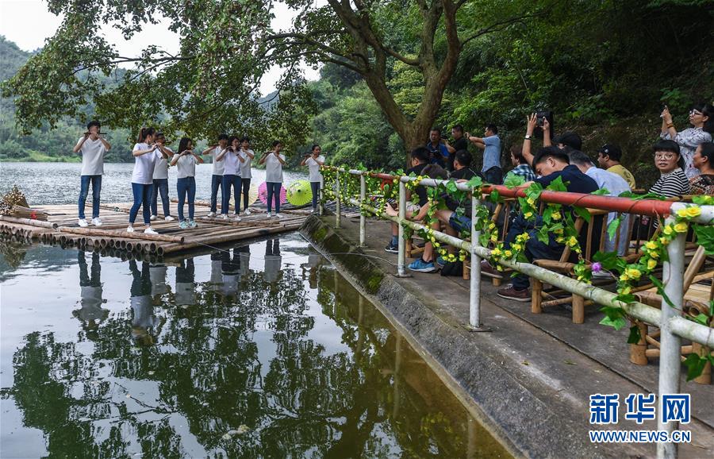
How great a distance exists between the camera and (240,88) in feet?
37.4

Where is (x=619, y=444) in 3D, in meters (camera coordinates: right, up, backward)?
(1.17, -0.95, -2.63)

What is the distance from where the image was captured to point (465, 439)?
126 inches

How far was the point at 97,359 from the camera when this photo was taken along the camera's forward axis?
171 inches

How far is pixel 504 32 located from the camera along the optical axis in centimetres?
1365

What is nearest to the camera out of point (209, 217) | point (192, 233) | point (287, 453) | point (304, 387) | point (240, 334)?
point (287, 453)

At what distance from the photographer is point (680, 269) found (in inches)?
90.8

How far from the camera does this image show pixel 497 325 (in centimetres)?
429

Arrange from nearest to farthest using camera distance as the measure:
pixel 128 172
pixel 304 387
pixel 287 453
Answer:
pixel 287 453, pixel 304 387, pixel 128 172

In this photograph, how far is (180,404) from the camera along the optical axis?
11.8 ft

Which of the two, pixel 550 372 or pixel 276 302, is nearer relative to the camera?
pixel 550 372

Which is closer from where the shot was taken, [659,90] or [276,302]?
[276,302]

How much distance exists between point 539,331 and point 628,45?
9465mm

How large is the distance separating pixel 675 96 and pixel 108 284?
923 centimetres

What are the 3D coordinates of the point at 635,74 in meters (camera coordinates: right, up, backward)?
(5.63, 3.13, -11.96)

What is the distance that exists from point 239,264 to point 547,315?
15.9ft

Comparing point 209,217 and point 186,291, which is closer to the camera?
point 186,291

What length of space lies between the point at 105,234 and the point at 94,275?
2.07 m

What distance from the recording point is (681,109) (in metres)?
9.82

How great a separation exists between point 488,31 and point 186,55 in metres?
5.78

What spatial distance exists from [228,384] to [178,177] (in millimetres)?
7428

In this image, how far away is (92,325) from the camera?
518cm

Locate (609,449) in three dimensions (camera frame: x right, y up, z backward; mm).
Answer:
(1110, -968, -2602)
